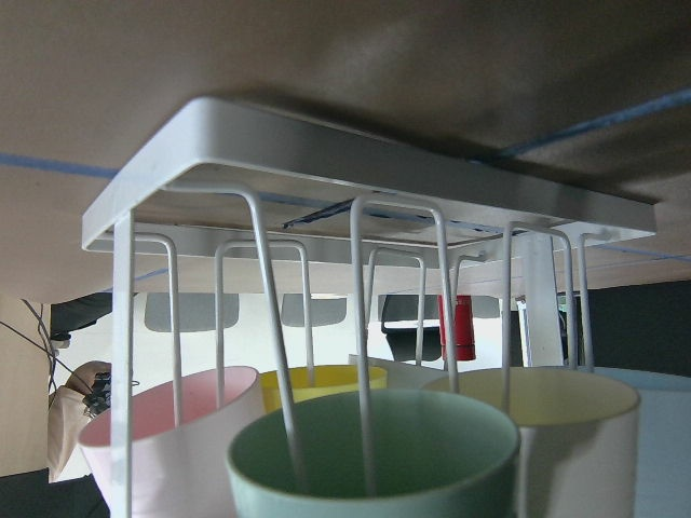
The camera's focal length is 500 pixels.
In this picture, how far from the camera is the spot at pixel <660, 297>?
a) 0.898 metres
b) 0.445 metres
a

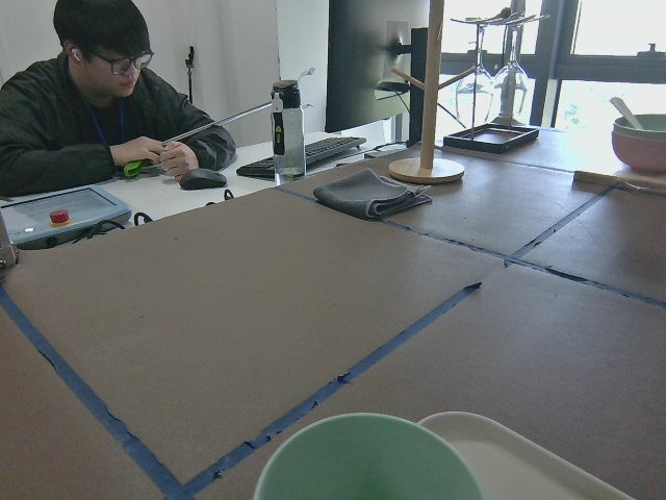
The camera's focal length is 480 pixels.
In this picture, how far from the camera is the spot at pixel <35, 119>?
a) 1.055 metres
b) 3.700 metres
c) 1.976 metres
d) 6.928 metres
a

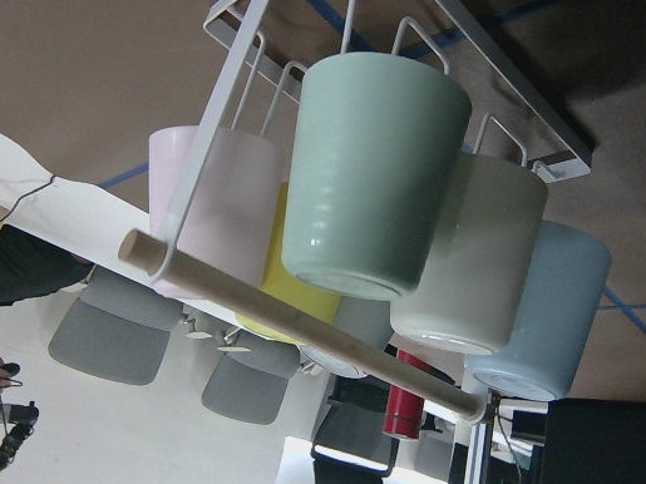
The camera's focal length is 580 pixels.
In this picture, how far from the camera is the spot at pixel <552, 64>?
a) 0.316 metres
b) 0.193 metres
a

